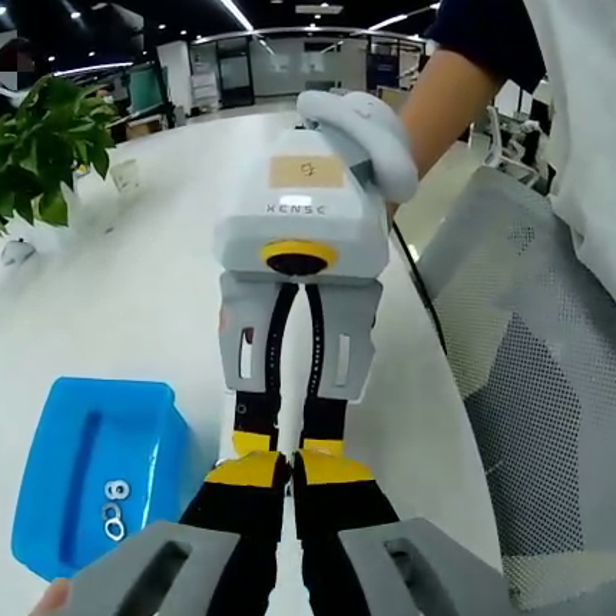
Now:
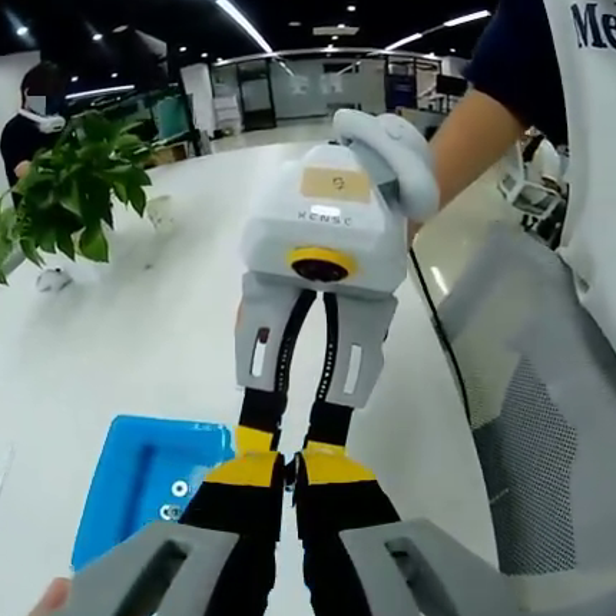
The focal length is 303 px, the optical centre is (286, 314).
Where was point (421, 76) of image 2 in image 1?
[404, 57]
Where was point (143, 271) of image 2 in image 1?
[105, 234]
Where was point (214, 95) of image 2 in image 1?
[192, 73]
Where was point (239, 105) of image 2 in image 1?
[218, 82]
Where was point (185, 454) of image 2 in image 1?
[133, 422]
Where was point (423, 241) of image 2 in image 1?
[401, 216]
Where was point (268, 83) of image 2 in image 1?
[247, 61]
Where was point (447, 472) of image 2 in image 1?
[436, 440]
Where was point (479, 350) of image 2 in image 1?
[464, 306]
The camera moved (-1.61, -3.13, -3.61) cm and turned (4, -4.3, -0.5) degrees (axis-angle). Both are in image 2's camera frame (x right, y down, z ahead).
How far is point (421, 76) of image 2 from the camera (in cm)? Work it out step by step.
Match in image 1: (404, 57)
Lens distortion: too large to triangulate
Depth by eye ≈ 412.9 cm
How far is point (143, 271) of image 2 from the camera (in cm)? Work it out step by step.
Match in image 1: (105, 234)
Lens distortion: too large to triangulate
Depth by eye ≈ 55.5 cm
